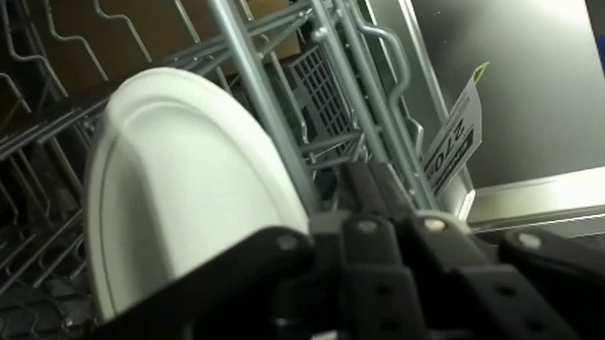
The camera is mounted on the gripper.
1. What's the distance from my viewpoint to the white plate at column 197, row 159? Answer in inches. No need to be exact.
10 inches
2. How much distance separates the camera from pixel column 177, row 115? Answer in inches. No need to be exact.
9 inches
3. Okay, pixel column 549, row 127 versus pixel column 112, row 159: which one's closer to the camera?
pixel column 112, row 159
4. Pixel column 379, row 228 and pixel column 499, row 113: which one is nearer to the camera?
pixel column 379, row 228
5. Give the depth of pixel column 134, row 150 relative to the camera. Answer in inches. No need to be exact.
10 inches
